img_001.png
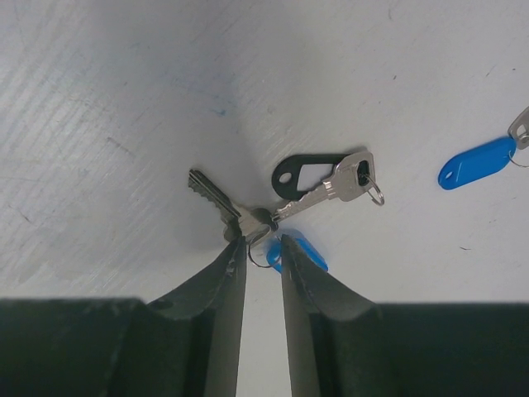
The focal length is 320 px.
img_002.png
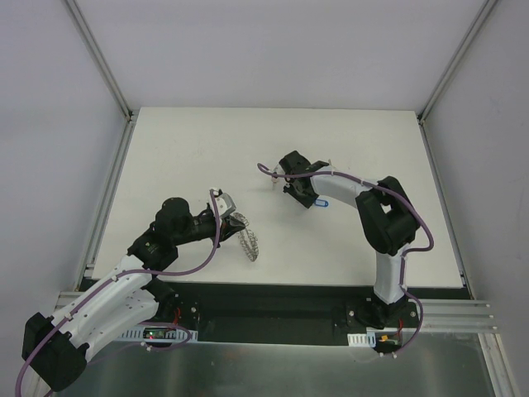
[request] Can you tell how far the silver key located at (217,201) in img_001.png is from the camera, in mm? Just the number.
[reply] 135
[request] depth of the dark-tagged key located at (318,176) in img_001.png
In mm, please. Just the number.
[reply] 144
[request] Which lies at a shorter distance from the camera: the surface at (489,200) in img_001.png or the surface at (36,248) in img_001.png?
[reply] surface at (36,248) in img_001.png
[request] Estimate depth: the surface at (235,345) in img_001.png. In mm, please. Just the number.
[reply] 109
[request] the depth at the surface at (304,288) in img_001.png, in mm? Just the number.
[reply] 85
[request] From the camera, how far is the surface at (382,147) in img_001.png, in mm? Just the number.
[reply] 149
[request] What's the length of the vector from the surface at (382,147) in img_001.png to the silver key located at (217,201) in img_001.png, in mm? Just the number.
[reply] 80
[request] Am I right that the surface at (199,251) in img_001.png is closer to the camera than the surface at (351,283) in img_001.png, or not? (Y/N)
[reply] Y
